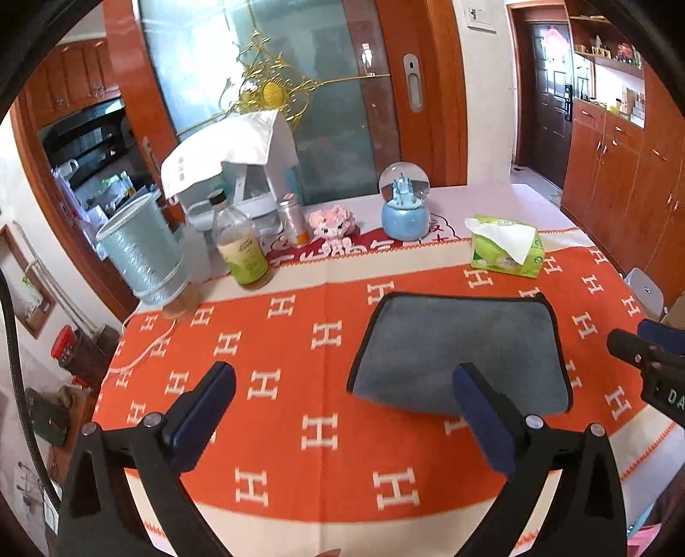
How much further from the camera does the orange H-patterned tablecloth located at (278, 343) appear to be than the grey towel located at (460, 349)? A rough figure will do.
0.08 m

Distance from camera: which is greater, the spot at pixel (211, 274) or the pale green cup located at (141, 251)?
the spot at pixel (211, 274)

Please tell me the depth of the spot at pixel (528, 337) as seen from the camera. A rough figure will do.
0.30 m

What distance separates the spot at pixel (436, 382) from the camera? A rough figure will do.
0.29 m

